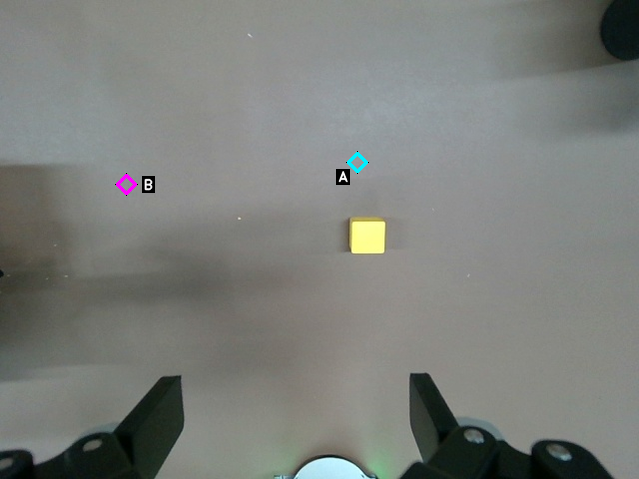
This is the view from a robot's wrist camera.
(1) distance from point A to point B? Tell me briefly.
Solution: Roughly 37.1 cm.
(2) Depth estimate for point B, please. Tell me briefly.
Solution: 61.5 cm.
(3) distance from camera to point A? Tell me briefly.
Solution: 60.6 cm or so.
